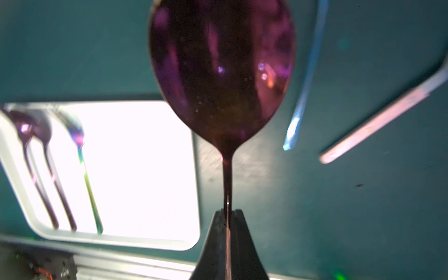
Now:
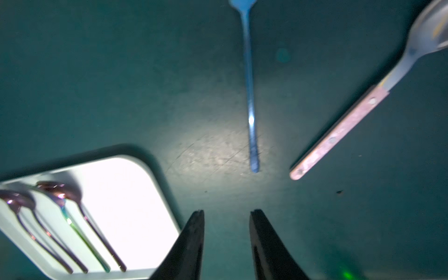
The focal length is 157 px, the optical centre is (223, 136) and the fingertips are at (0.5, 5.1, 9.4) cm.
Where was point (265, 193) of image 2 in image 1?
[290, 174]
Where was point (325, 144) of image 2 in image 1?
[360, 132]
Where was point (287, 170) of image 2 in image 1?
[318, 154]
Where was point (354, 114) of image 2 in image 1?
[393, 109]
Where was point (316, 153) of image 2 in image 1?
[350, 140]
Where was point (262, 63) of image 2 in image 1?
[321, 51]
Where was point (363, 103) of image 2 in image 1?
[403, 100]
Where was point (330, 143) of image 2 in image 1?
[365, 132]
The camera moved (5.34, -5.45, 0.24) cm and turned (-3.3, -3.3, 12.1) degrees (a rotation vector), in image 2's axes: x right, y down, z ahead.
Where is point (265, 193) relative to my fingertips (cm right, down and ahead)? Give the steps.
Same point in image 1: (290, 174)
Lens distortion: small
With the camera's turn undone = (290, 174) rotated by (3.3, 3.3, -12.1) degrees = (306, 150)
Shift in y = 150 − 193 = -43 px
Pixels from centre = 150 − 136 = 14 px
Depth = (focal length × move down − pixels from centre × move ahead) ÷ shift = (157 × (-5.45) − 14 × 0.24) ÷ (-43) = (-855.65 − 3.36) ÷ (-43) = -859.01 ÷ (-43) = 20.0 cm
Right of the camera ≈ 5.5 cm
Down from the camera ≈ 6.7 cm
From the fingertips = (right, down, depth) − fingertips = (5.5, 6.7, 20.0) − (0.5, 5.1, 9.4) = (5.0, 1.6, 10.6) cm
Between the fingers? no
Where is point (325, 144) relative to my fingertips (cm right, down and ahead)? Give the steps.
Same point in image 1: (360, 132)
Lens distortion: small
With the camera's turn undone = (360, 132) rotated by (3.3, 3.3, -12.1) degrees = (373, 91)
Shift in y = 91 − 144 = -53 px
Pixels from centre = 91 − 136 = -45 px
Depth = (focal length × move down − pixels from centre × move ahead) ÷ shift = (157 × (-5.45) − (-45) × 0.24) ÷ (-53) = (-855.65 − (-10.8)) ÷ (-53) = -844.85 ÷ (-53) = 15.9 cm
Right of the camera = (x − centre x) × depth ÷ focal length = (325 − 223) × 15.9 ÷ 157 = 10.3 cm
Down from the camera = (y − centre y) × depth ÷ focal length = (144 − 136) × 15.9 ÷ 157 = 0.8 cm
From the fingertips = (right, down, depth) − fingertips = (10.3, 0.8, 15.9) − (0.5, 5.1, 9.4) = (9.8, -4.3, 6.5) cm
Between the fingers? no
